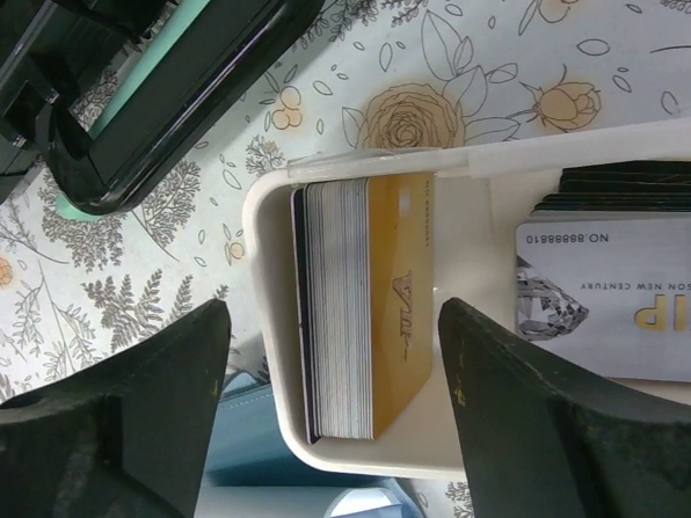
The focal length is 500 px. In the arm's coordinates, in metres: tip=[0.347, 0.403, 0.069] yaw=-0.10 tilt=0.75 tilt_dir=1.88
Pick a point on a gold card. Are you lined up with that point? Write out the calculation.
Gold card: pixel (401, 192)
Spot straight below the gripper: (338, 302)
Offset right in the picture: about 0.014 m
Offset up in the picture: about 0.032 m
Picture right, in the arm's axes = (cos(yaw), sin(yaw)) = (cos(-0.10), sin(-0.10)) = (0.995, -0.100)
Picture up, in the arm's axes = (-sin(yaw), cos(yaw)) = (0.100, 0.995)
Move = offset right * picture right + offset up * picture up = 0.014 * (0.995, -0.100) + 0.032 * (0.100, 0.995) = (0.017, 0.030) m
Goal = tip + move = (0.347, 0.403) + (0.017, 0.030) = (0.364, 0.433) m
Length of the move = sqrt(0.017^2 + 0.030^2) = 0.034 m
Lined up (within 0.02 m)? 0.034 >= 0.02, so no
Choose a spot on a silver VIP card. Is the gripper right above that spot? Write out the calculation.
Silver VIP card: pixel (668, 298)
Spot straight below the gripper: (338, 302)
Offset right in the picture: about 0.097 m
Offset up in the picture: about -0.001 m
Picture right, in the arm's axes = (cos(yaw), sin(yaw)) = (cos(-0.10), sin(-0.10)) = (0.995, -0.100)
Picture up, in the arm's axes = (-sin(yaw), cos(yaw)) = (0.100, 0.995)
Move = offset right * picture right + offset up * picture up = 0.097 * (0.995, -0.100) + (-0.001) * (0.100, 0.995) = (0.096, -0.011) m
Goal = tip + move = (0.347, 0.403) + (0.096, -0.011) = (0.443, 0.392) m
Length of the move = sqrt(0.096^2 + (-0.011)^2) = 0.097 m
Lined up (within 0.02 m)? 0.097 >= 0.02, so no
